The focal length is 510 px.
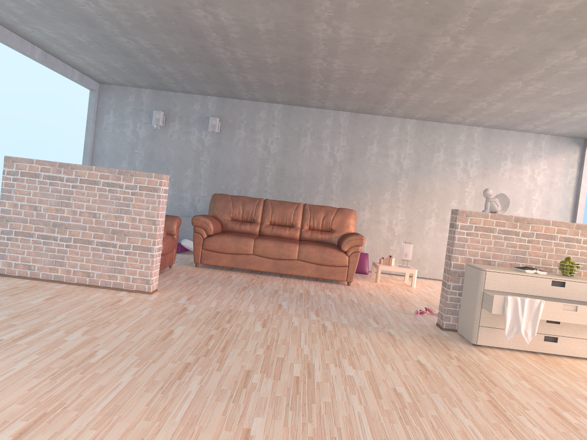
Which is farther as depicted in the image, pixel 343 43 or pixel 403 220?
pixel 403 220

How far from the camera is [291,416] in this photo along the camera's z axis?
225 centimetres

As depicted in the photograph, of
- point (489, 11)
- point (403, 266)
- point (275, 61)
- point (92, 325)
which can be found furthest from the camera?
point (403, 266)

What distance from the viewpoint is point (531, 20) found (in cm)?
371

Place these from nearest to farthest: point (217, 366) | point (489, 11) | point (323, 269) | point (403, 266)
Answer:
point (217, 366) < point (489, 11) < point (323, 269) < point (403, 266)

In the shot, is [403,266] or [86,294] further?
[403,266]

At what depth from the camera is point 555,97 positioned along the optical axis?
5701 mm

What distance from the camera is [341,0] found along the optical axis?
3.76 metres

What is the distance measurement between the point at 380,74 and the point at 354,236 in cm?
194

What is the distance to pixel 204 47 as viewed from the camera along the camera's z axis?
17.7 feet

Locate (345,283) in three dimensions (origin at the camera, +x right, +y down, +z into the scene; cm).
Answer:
(67, 81, 654)

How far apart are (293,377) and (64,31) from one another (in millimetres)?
4591

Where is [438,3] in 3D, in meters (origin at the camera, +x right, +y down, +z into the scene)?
(1.03, -1.54, 3.60)

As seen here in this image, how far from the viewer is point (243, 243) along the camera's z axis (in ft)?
20.8

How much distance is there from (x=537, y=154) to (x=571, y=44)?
419 cm

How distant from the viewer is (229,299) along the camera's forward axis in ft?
15.2

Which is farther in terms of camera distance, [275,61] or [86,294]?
[275,61]

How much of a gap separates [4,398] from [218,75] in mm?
5182

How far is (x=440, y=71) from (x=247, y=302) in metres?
3.06

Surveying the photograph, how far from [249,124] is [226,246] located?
2.52m

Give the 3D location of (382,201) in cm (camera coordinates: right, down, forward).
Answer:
(140, -29, 802)

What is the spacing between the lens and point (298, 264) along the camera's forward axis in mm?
6330

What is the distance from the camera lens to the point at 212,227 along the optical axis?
635 centimetres
